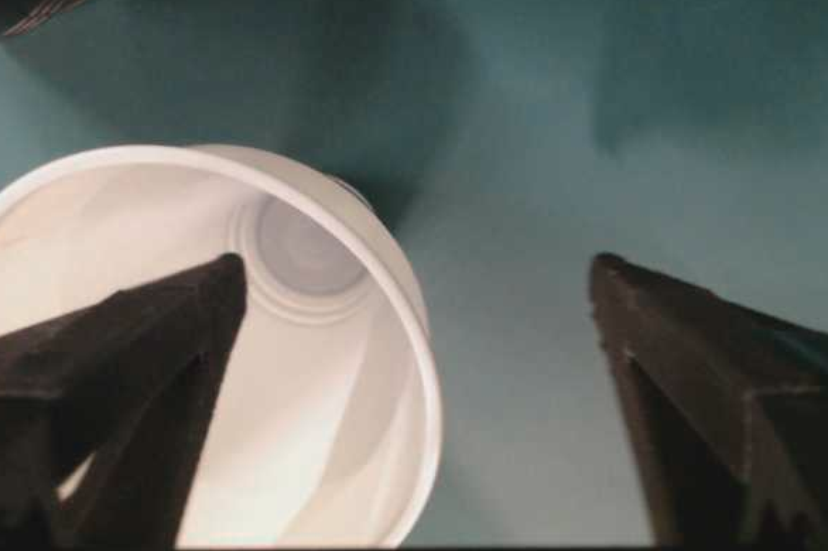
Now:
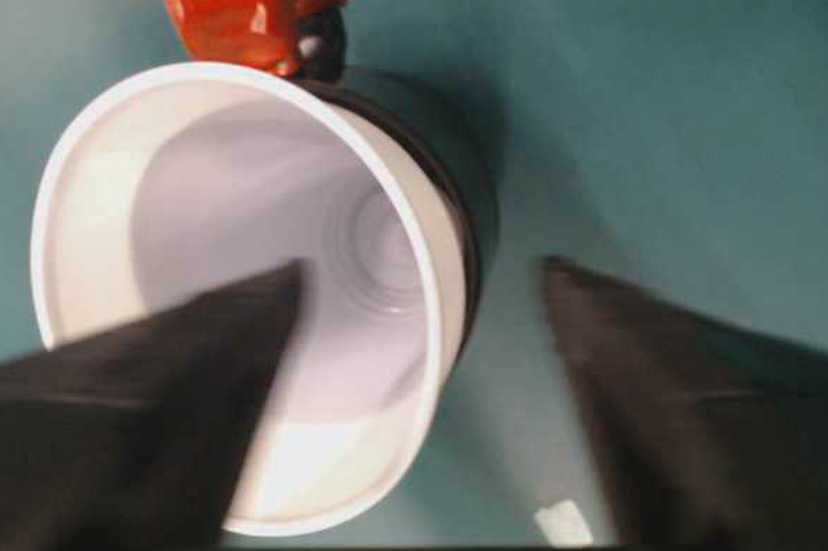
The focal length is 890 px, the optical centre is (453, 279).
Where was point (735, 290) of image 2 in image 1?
out of view
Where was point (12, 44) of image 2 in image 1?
out of view
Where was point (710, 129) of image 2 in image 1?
out of view
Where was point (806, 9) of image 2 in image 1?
out of view
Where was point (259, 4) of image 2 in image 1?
out of view
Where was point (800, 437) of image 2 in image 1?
on the gripper
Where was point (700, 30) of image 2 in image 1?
out of view
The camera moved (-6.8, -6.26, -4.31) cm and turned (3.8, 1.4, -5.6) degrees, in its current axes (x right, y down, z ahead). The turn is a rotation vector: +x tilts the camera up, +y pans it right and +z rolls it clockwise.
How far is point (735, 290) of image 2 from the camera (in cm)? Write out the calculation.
Same point in image 1: out of view, so can't triangulate
Depth ≈ 23.1 cm
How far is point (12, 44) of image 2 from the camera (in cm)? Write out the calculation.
Same point in image 1: out of view, so can't triangulate
Depth ≈ 23.8 cm
